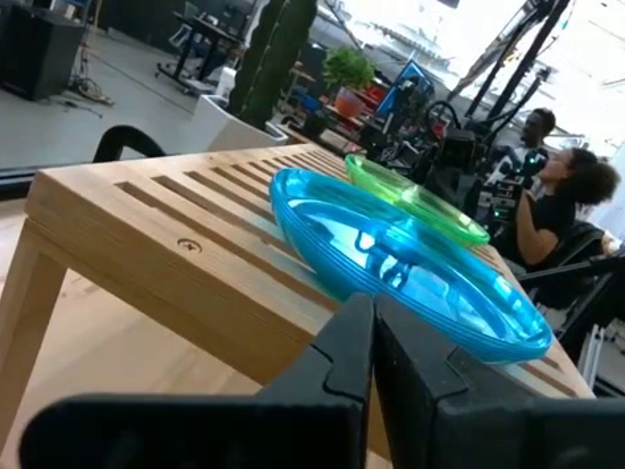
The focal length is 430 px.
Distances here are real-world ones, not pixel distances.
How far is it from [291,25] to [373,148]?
60.99 inches

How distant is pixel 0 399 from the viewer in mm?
193

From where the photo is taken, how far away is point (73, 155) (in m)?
2.797

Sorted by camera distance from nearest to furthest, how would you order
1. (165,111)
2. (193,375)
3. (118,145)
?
(193,375)
(118,145)
(165,111)

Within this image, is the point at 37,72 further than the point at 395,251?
Yes

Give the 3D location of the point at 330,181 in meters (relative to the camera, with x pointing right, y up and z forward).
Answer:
(0.012, 0.034, 0.278)

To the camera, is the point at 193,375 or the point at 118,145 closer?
the point at 193,375

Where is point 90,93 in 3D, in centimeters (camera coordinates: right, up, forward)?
(-200.0, 127.7, 396.7)

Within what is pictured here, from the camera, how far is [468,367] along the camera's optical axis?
0.213 feet

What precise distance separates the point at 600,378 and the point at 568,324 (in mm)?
157

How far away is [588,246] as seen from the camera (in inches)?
86.37

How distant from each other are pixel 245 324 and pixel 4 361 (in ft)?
0.365

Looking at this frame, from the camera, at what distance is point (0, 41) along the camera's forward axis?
3.158m

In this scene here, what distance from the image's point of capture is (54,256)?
163mm

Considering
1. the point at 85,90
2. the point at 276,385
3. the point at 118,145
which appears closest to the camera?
the point at 276,385

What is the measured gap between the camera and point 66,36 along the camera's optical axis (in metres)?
3.400

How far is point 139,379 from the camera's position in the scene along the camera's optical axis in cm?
30.9

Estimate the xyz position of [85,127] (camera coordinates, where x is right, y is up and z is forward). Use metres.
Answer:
(-1.704, 0.804, 3.304)

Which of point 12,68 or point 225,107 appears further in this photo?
point 12,68

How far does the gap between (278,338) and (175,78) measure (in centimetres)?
630.5

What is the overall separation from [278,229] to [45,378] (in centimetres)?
18.9

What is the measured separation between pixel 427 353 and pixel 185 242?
0.368 feet

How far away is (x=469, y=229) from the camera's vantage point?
41.9 cm
